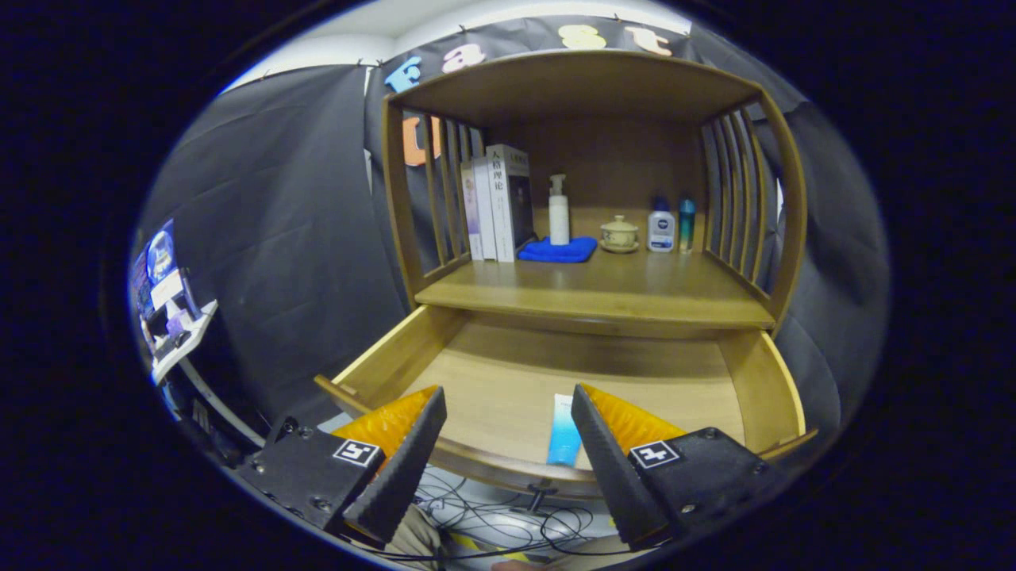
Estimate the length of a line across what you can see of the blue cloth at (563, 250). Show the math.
Actual span ≈ 14.4 cm
Opposite edges: (521, 250), (594, 250)
Span in pixels = 594 − 521 = 73 px
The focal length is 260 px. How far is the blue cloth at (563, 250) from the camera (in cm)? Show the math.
Depth = focal length × actual span / span in pixels = 260 × 14.4 / 73 = 51.3 cm
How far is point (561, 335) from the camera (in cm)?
43.4
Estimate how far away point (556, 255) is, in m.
0.48
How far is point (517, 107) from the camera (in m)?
0.38
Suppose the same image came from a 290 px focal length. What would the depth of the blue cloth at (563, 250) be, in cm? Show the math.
Depth = focal length × actual span / span in pixels = 290 × 14.4 / 73 = 57.2 cm
